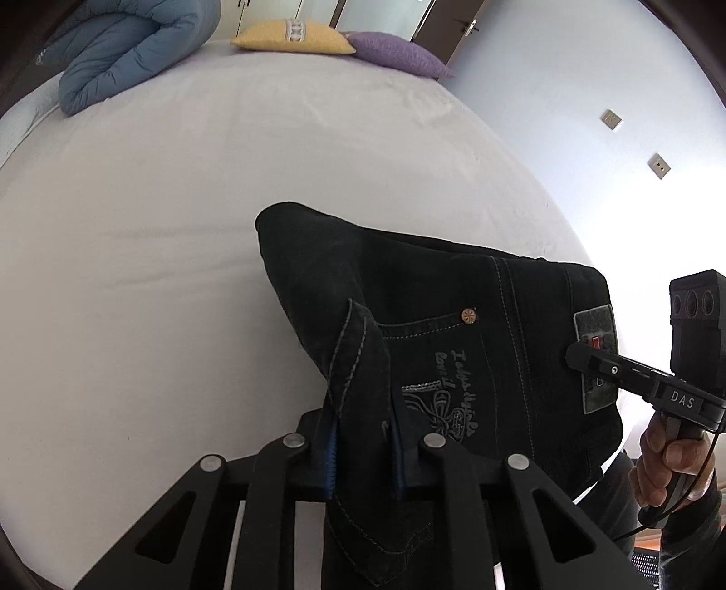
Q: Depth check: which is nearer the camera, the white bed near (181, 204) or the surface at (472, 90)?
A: The white bed near (181, 204)
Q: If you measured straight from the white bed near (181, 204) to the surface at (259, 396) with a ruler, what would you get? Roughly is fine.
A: 203 mm
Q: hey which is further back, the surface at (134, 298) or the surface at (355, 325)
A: The surface at (134, 298)
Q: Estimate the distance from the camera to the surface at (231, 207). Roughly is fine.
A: 238 mm
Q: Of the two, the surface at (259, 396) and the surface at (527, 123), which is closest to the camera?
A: The surface at (259, 396)
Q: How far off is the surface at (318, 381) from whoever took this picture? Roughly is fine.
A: 190 mm
